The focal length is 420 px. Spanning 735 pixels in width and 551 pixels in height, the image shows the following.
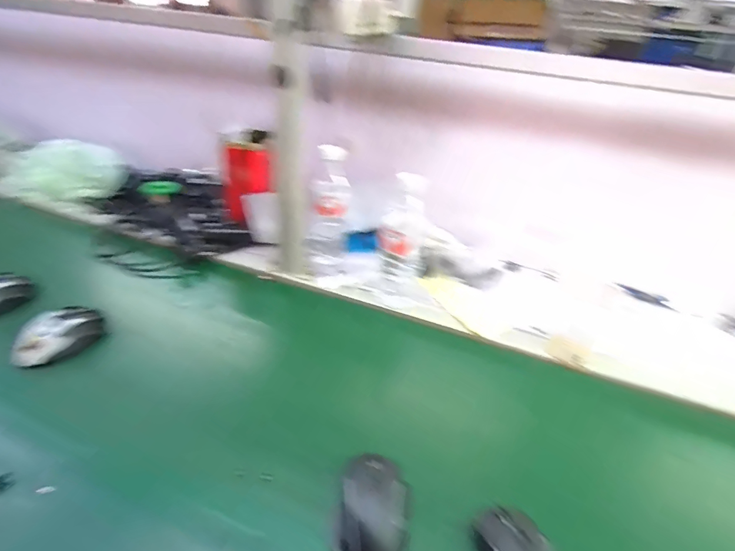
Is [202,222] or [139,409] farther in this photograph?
[202,222]

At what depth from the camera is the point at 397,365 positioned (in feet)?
2.933

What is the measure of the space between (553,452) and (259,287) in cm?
64.4

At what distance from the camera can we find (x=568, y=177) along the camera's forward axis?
887 millimetres

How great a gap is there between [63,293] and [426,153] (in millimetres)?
699

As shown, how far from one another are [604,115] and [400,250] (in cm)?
49.9

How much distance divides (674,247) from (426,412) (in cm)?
58.4

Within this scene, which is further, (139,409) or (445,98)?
(445,98)

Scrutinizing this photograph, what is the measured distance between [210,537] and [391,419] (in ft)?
1.744

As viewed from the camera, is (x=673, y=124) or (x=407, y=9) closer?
(x=673, y=124)

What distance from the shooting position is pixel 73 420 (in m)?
0.532

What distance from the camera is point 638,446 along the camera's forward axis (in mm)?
724

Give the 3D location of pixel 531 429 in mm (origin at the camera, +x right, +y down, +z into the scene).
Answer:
(322, 302, 832)

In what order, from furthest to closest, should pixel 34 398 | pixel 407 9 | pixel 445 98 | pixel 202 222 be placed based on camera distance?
pixel 407 9 → pixel 202 222 → pixel 445 98 → pixel 34 398

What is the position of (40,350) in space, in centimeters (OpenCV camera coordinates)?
(-44.1, 10.1, 57.1)

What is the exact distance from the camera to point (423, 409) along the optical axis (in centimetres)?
88.2

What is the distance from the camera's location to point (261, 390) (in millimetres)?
769

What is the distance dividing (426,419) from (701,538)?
45.7cm

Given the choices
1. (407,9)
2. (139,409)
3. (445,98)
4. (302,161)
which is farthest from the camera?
(407,9)

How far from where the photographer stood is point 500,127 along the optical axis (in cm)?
85.8

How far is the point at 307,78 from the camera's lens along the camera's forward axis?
603 millimetres

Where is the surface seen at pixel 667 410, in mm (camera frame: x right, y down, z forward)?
(501, 226, 707)

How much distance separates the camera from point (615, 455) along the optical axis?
743mm
